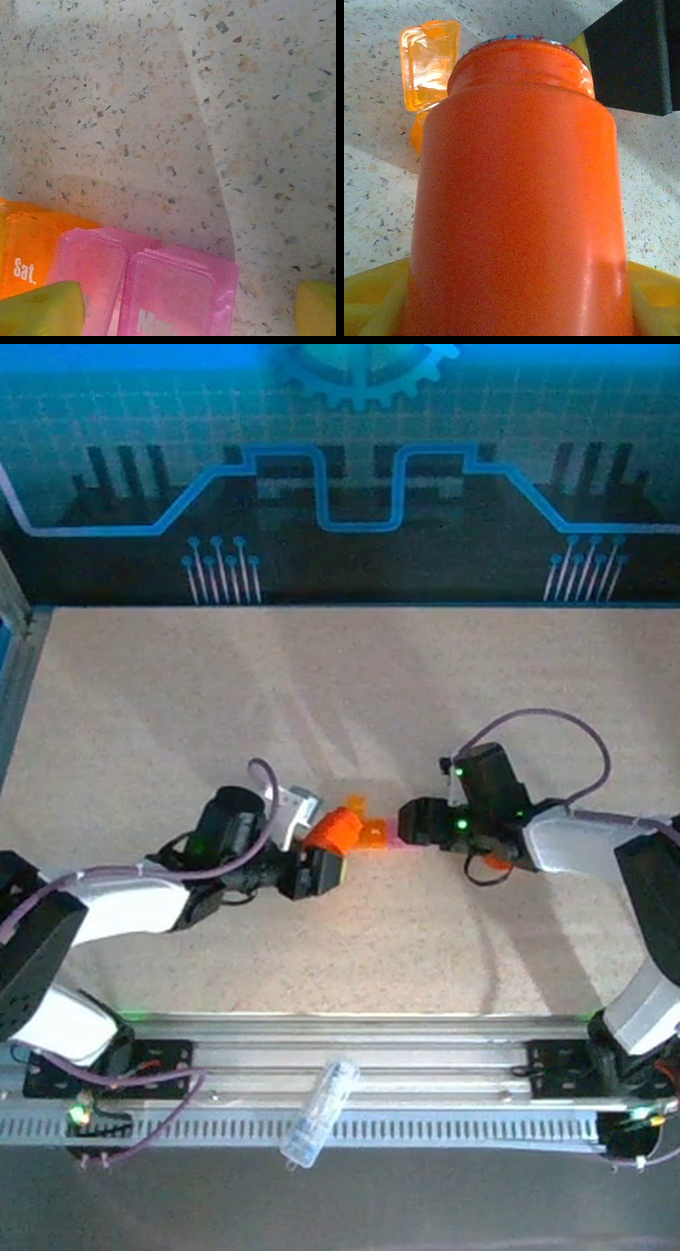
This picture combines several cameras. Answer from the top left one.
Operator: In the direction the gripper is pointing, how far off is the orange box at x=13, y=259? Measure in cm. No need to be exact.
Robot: 3 cm
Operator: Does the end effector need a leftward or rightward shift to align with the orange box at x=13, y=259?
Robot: left
